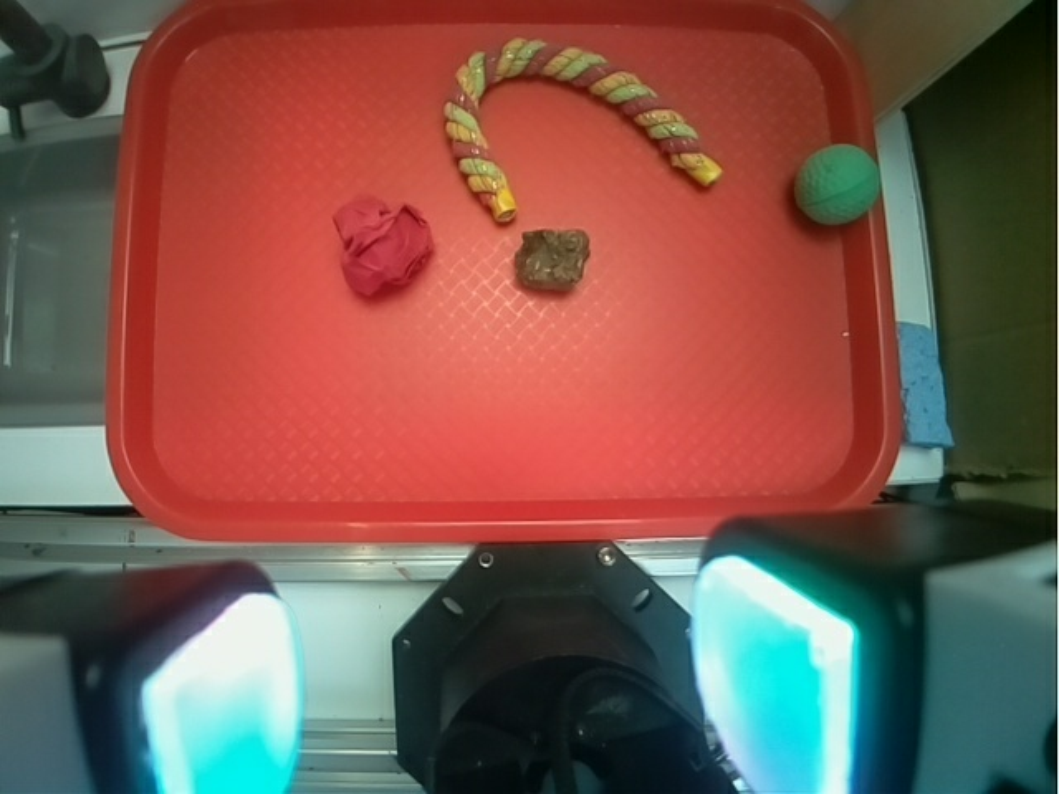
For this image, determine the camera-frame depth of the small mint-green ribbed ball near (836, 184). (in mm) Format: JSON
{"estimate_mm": 262}
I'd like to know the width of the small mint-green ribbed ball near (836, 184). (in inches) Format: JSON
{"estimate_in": 1.6}
